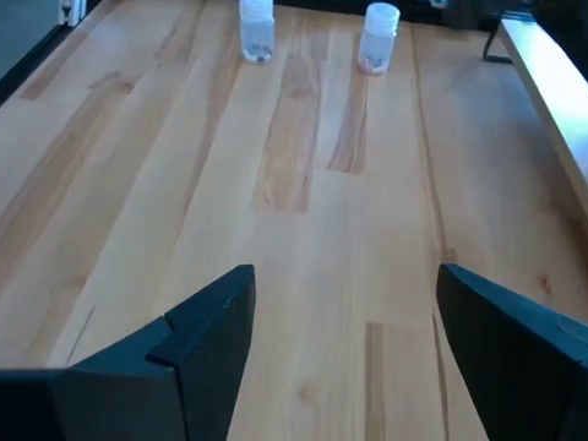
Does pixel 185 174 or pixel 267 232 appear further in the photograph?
pixel 185 174

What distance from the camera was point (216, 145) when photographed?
0.340 meters

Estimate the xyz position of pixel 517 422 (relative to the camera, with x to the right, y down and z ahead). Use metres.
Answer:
(0.041, 0.037, 0.071)

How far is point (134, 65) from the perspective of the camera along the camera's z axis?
40.6 centimetres

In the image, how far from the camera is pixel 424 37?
0.469 metres

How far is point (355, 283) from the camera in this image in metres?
0.262

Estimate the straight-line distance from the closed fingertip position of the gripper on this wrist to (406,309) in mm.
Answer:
158

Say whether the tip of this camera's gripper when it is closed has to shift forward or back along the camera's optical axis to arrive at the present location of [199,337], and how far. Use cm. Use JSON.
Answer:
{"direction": "back", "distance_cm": 3.9}

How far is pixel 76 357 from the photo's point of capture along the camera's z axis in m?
0.228

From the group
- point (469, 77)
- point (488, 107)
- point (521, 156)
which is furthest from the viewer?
point (469, 77)

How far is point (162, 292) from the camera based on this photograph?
25.5cm

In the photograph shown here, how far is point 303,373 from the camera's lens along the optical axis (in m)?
0.225

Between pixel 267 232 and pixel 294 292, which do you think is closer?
pixel 294 292

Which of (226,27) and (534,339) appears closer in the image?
(534,339)

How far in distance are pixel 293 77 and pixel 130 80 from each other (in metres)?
0.156

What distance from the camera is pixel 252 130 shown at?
0.353 meters

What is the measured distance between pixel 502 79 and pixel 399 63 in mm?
113

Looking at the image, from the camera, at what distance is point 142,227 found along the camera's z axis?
285mm

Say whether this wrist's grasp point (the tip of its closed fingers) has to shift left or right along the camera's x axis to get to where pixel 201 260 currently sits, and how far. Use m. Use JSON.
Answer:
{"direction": "left", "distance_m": 0.079}

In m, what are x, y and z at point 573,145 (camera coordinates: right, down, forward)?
(0.211, -0.057, 0.287)

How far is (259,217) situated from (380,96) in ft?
0.628

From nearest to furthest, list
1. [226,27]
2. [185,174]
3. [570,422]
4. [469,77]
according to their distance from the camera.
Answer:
[570,422]
[185,174]
[469,77]
[226,27]

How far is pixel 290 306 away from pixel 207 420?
17.9cm

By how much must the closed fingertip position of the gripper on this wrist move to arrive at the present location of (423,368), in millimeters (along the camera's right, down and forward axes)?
(57, 67, 120)

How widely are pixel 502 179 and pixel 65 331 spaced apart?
1.097 feet

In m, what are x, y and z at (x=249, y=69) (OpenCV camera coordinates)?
(-0.045, -0.154, 0.411)

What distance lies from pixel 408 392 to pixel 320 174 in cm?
17.4
